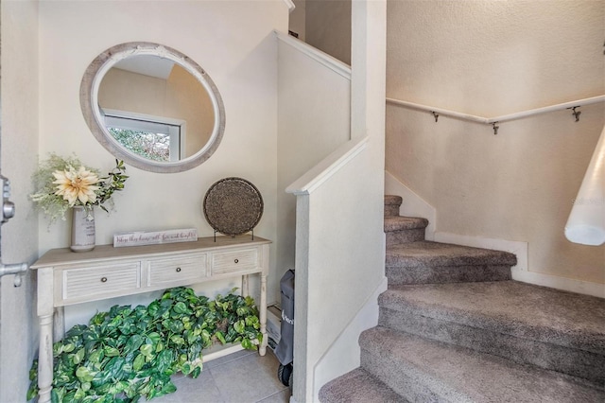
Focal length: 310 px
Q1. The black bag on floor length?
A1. approximately 1.8 ft

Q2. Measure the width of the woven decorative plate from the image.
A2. approximately 1.1 ft

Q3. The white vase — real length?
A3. approximately 0.7 ft

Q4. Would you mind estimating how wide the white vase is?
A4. approximately 0.3 ft

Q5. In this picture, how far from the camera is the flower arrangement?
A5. approximately 4.4 ft

